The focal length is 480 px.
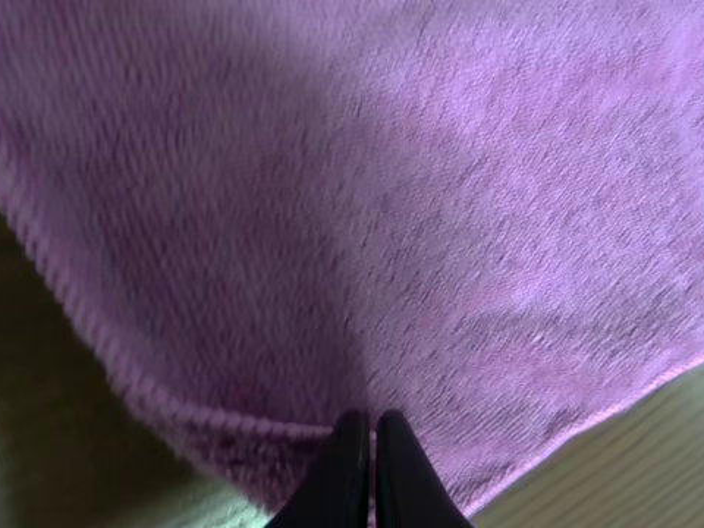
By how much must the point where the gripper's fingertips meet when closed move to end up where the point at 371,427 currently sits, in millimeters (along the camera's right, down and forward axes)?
(2, 2, 8)

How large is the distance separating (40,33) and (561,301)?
0.404 feet

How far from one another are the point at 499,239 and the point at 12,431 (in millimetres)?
106

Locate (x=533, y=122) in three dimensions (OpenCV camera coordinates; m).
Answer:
(0.045, -0.035, 0.115)

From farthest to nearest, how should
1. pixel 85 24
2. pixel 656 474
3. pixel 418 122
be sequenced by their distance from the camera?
pixel 656 474
pixel 418 122
pixel 85 24

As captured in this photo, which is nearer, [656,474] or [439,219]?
[439,219]

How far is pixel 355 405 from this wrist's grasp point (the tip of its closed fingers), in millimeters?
8

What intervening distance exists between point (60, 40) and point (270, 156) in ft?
0.13

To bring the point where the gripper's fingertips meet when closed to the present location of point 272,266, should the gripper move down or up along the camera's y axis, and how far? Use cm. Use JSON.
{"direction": "up", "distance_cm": 3.3}

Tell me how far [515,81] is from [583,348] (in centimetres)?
7.0

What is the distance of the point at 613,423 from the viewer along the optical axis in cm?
13.4

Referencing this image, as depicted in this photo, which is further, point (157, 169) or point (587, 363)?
point (587, 363)

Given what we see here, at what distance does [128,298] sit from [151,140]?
3.0 centimetres

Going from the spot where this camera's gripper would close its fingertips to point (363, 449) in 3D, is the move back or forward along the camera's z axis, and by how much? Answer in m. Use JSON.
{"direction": "back", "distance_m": 0.020}

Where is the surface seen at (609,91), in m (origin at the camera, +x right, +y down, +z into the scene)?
(0.068, -0.046, 0.122)

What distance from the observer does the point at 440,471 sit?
0.11 meters

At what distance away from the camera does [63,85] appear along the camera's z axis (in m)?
0.09

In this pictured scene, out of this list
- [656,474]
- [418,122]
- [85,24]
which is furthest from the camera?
[656,474]

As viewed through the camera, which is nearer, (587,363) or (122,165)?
(122,165)

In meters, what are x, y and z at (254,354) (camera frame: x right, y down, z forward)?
(-0.019, 0.018, 0.096)

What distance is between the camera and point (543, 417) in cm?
11.8

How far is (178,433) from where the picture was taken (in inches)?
3.67

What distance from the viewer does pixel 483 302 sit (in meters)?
0.11

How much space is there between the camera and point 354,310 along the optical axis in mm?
101

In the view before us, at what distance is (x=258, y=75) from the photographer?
0.10 m

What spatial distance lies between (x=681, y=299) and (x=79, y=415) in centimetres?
15.3

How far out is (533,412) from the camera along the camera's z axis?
117 millimetres
